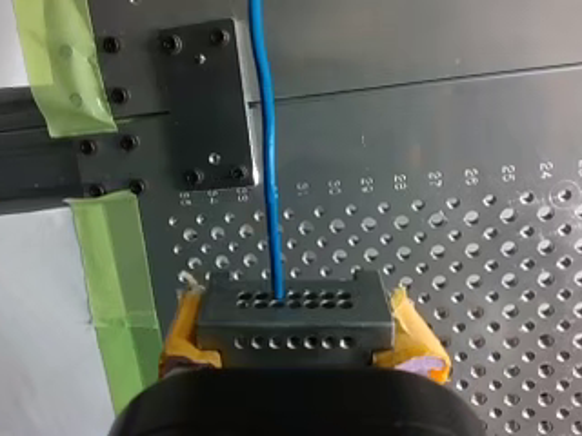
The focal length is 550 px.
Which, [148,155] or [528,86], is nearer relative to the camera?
[528,86]

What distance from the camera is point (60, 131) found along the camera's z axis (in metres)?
0.37

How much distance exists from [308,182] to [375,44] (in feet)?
0.29

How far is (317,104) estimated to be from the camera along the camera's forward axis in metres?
0.33

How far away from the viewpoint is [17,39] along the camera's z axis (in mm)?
353

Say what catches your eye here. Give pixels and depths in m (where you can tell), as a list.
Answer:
- black plate (200, 100): 0.339 m
- blue cable (268, 137)
- grey holed block (342, 318)
- perforated tabletop (533, 226): 0.321 m

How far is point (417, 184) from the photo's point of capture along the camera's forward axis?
1.077 feet

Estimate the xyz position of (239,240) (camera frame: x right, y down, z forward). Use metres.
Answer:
(-0.034, 0.015, 0.360)

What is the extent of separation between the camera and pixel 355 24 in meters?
0.31

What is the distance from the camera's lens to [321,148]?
1.098 feet

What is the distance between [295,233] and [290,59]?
107 millimetres

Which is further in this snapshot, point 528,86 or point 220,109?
point 220,109

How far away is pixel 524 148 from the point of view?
31.2cm

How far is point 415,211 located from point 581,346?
0.422 feet

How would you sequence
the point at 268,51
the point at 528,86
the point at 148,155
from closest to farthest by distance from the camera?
the point at 528,86 → the point at 268,51 → the point at 148,155

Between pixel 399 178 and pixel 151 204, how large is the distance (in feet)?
0.53

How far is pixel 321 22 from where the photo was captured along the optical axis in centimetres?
31.7

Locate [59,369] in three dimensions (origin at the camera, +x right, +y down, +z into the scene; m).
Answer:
(-0.178, 0.116, 0.416)
